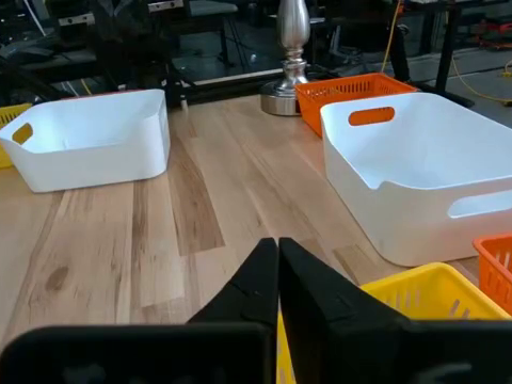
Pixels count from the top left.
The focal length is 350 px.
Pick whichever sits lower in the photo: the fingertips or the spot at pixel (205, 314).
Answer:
The spot at pixel (205, 314) is lower in the photo.
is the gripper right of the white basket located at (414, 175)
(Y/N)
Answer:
N
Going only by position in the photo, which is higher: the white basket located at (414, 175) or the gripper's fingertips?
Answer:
The white basket located at (414, 175) is higher in the photo.
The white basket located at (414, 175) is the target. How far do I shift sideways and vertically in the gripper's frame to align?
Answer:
It's 18.5 cm to the right and 6.7 cm down.
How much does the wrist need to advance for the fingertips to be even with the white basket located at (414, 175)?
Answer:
28.6 cm along the approach axis.
